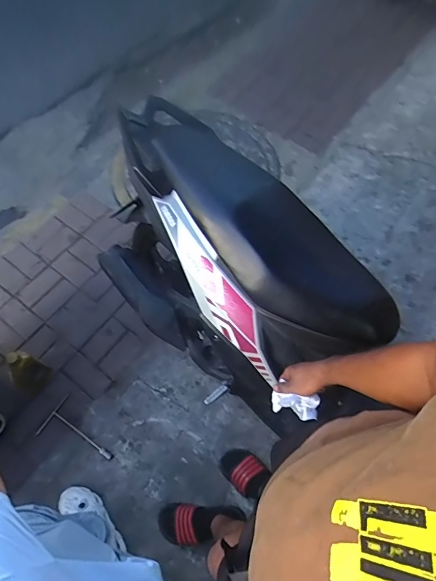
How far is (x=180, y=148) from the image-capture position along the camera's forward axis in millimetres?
957

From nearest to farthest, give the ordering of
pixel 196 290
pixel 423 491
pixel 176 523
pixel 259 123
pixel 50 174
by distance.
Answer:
pixel 423 491
pixel 196 290
pixel 176 523
pixel 50 174
pixel 259 123

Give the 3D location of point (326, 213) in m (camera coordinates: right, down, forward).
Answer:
(0.528, -0.375, 1.797)

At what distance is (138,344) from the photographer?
1574mm

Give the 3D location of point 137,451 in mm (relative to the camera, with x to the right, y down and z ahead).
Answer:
(-292, 587, 1348)

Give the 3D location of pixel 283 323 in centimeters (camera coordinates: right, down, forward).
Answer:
(15.7, 7.9, 88.2)

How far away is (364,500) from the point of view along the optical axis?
0.880 feet

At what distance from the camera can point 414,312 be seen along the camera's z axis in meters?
1.722

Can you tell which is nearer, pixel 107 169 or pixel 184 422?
pixel 184 422

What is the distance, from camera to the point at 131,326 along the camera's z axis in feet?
5.207

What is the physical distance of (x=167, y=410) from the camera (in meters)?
1.412

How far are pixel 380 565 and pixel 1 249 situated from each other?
6.221ft

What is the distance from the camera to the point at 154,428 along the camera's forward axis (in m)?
1.383

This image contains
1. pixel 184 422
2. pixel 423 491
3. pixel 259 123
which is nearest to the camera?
pixel 423 491

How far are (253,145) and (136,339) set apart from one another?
1219 millimetres

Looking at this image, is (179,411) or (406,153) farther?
(406,153)

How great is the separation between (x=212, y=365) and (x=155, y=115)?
773 millimetres

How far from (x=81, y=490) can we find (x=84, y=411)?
0.273 m

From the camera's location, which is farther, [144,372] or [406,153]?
[406,153]

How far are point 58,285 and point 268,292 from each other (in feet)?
3.866

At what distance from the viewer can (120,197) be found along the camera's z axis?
1875 millimetres

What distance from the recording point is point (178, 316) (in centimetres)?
122.1

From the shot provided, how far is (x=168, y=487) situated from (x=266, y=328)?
29.60 inches
